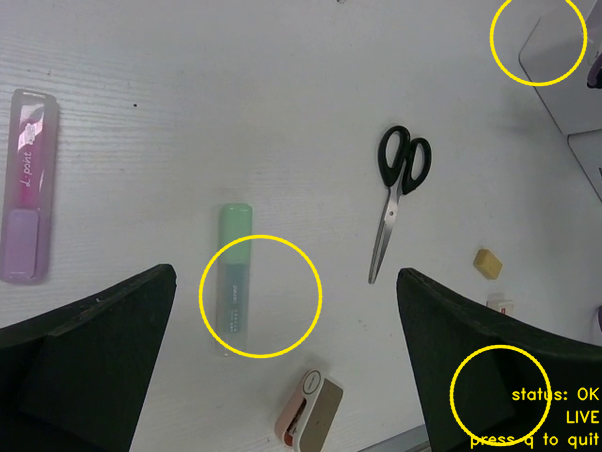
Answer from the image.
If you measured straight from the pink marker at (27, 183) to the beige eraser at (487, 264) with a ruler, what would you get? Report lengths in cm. About 43.8 centimetres
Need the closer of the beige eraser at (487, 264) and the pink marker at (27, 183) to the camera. The pink marker
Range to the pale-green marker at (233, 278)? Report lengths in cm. About 27.9 centimetres
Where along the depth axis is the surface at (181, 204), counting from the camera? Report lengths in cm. About 27.4 centimetres
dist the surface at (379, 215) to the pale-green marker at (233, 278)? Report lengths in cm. About 16.1 centimetres
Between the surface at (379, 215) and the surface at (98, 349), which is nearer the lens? The surface at (98, 349)
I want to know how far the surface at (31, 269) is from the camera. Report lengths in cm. About 21.9 centimetres
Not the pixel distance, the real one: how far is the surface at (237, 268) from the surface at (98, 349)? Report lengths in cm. About 18.6 centimetres
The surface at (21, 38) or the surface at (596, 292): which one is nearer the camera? The surface at (21, 38)
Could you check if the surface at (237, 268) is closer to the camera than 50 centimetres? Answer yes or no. Yes
